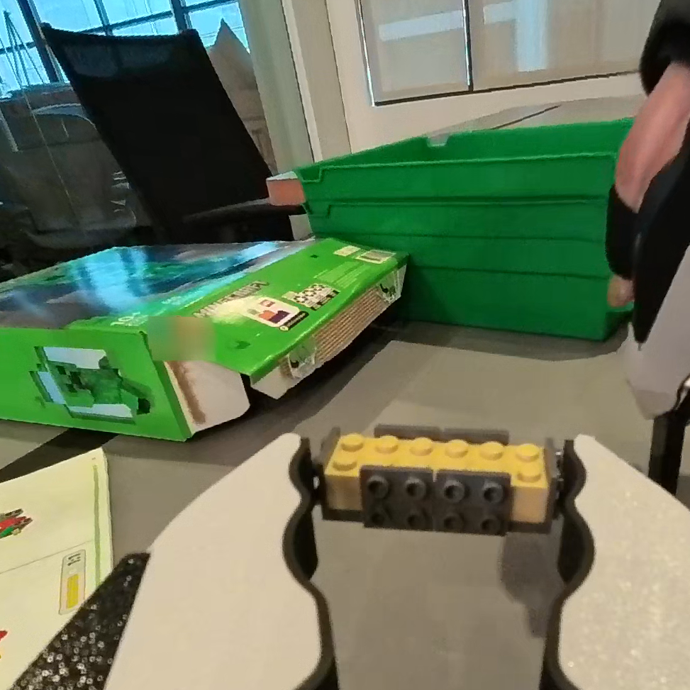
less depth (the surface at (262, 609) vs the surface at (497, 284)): surface at (262, 609)
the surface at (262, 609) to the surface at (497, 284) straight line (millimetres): 415
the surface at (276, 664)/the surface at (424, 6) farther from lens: surface at (424, 6)
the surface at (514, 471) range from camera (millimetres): 115
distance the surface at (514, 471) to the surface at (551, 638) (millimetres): 51
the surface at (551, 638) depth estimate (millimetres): 66
